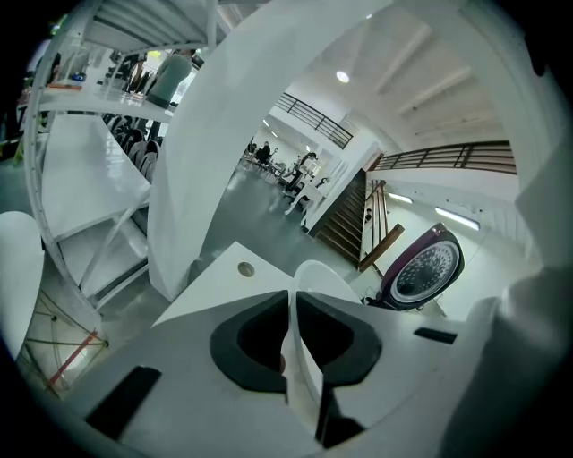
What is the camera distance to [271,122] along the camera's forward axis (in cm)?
447.1

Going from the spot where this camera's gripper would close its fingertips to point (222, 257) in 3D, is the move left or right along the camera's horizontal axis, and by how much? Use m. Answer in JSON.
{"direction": "left", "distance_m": 0.217}

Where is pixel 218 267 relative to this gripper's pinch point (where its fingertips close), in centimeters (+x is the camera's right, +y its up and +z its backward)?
(-21.0, -6.5, -24.1)

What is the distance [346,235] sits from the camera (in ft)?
9.653

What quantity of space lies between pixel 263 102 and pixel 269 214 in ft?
6.398

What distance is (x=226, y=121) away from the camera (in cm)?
33.4

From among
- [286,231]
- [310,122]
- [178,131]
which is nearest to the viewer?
[178,131]

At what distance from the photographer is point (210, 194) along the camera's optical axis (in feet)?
1.797

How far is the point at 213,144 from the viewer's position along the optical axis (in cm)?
36.5

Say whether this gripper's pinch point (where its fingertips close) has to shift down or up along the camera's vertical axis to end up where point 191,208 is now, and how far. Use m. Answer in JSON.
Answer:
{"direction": "up", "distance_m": 0.126}

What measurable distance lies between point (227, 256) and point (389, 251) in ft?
13.813

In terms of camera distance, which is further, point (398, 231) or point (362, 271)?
point (362, 271)

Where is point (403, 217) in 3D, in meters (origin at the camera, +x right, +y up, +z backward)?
(3.438, 0.269, -3.357)

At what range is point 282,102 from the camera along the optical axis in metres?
4.227

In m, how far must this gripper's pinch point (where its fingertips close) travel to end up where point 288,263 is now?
1.566

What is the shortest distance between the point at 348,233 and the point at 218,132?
10.194 feet

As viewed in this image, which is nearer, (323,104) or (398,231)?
(398,231)

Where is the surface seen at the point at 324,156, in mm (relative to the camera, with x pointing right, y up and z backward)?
(1347, 2694, -4764)

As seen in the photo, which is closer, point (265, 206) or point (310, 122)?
point (265, 206)

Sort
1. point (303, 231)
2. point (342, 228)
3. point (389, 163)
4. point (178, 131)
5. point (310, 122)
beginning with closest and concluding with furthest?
point (178, 131)
point (303, 231)
point (342, 228)
point (389, 163)
point (310, 122)

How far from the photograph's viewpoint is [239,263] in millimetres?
412

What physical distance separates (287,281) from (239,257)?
0.198 m

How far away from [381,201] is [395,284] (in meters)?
3.958

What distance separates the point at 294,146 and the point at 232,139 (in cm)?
527.9

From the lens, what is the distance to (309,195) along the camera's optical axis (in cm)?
253.3

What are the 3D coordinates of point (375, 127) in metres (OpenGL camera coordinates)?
(3.499, 4.052, -4.180)

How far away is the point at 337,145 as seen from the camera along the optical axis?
4.725 metres
